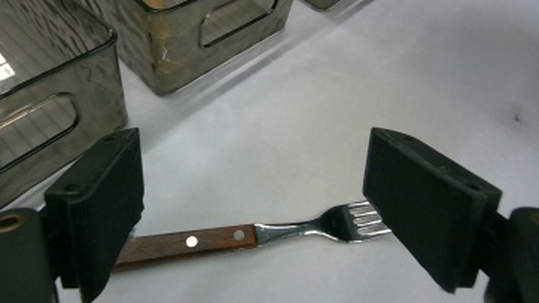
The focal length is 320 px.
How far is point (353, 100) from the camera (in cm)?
26.7
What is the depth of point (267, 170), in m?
0.219
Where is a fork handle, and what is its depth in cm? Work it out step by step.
Location: (154, 248)
Opposite edges: (182, 232), (186, 257)
Span in the image = √((186 - 182)² + (257 - 232)²) = 25 px
Physical span ≈ 1.3 cm
Distance from the camera = focal length × physical span / span in the image = 320 × 1.3 / 25 = 16.6 cm
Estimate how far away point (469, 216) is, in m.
0.065
